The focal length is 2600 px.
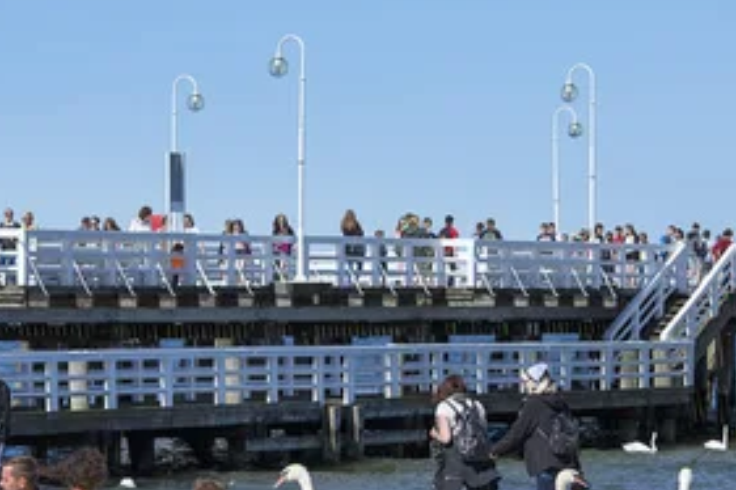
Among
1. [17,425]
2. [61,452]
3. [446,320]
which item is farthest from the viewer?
[446,320]

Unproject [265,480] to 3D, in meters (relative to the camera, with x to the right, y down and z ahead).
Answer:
(-1.47, 3.39, 37.27)

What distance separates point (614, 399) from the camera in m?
46.1

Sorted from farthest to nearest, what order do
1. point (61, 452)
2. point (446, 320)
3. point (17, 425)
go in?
point (446, 320), point (61, 452), point (17, 425)

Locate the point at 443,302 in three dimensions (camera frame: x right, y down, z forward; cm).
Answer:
(142, 108, 4859)

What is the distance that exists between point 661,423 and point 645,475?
8788 millimetres

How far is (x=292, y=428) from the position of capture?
43597 mm

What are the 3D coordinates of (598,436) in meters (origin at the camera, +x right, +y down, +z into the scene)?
(4.19, 3.48, 47.36)

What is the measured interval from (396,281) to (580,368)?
4.17 metres

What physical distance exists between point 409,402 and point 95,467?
26821 mm

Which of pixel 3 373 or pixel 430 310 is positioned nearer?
pixel 3 373

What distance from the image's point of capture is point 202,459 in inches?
1557

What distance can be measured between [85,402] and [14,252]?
476 centimetres

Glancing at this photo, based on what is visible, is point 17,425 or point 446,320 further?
point 446,320

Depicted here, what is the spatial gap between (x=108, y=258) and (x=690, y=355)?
11918mm

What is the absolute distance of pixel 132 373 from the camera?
37.6 m

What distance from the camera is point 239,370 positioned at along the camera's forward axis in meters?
39.8

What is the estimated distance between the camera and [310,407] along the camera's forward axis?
4061 cm

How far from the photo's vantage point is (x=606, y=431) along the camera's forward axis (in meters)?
47.7

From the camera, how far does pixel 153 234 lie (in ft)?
144

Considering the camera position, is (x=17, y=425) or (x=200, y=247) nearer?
(x=17, y=425)

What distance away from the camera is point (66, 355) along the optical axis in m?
35.9

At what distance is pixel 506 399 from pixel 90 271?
7335 mm
